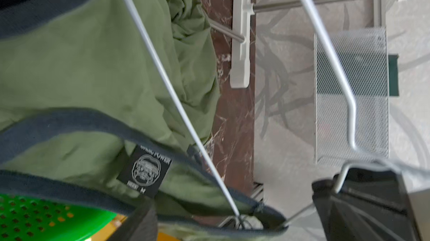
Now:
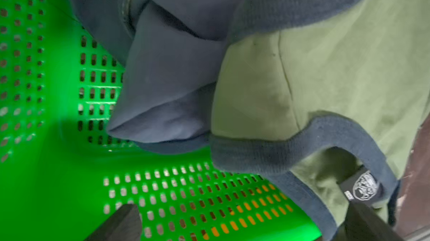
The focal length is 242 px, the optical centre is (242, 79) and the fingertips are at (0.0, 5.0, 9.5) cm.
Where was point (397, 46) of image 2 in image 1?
[110, 55]
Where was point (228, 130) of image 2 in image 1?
out of view
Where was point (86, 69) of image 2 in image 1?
out of view
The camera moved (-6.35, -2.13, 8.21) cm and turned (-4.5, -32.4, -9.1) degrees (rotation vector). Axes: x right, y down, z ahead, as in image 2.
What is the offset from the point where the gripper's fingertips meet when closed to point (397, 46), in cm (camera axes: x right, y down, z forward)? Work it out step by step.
Match in image 1: (110, 55)
Lens distortion: small
Without the rotation = (110, 55) rotated by (4.5, 32.4, 9.1) degrees = (263, 31)
Shift in x = 263 - 397 = -134 px
Pixels from centre = 263 - 242 = 21 px
Depth = (focal length * move right - pixels from centre * move ahead) / shift = (242 * (-6.35) - 21 * 8.21) / (-134) = (-1536.7 - 172.41) / (-134) = -1709.11 / (-134) = 12.8 cm
Right of the camera = (x - centre x) * depth / focal length = (397 - 242) * 12.8 / 242 = 8.2 cm
Down from the camera = (y - centre y) * depth / focal length = (46 - 79) * 12.8 / 242 = -1.7 cm
Offset = (right, down, depth) - fingertips = (8.2, -1.7, 12.8) - (0.0, 5.0, 9.5) = (8.2, -6.7, 3.3) cm
Is that point where the fingertips would close? no
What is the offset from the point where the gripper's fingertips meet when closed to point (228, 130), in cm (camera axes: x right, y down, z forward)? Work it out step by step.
Match in image 1: out of view, so can't triangulate
Depth ≈ 11.2 cm
Right of the camera ≈ -0.7 cm
Down from the camera ≈ 2.2 cm
Offset = (right, down, depth) - fingertips = (-0.7, 2.2, 11.2) - (0.0, 5.0, 9.5) = (-0.7, -2.8, 1.7) cm
Is that point where the fingertips would close? no
